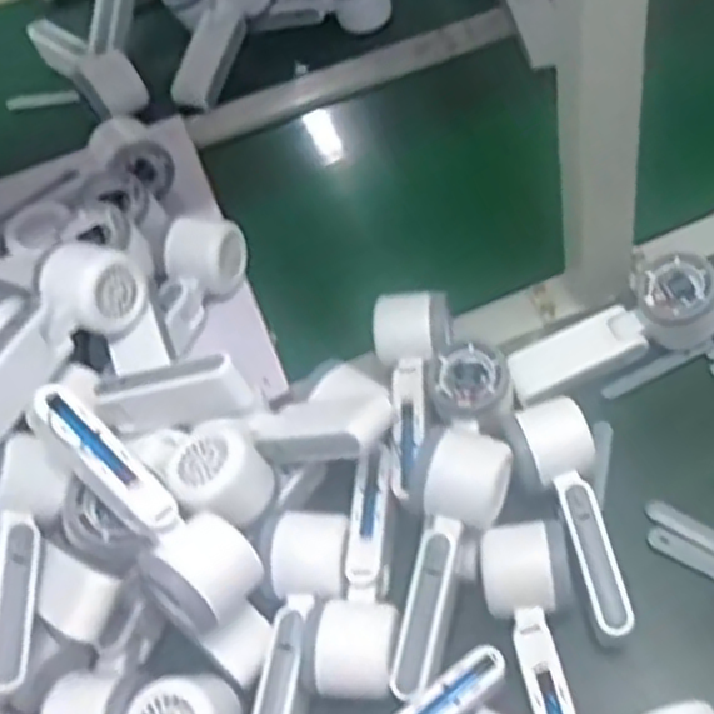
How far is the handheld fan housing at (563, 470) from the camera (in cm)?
57.6
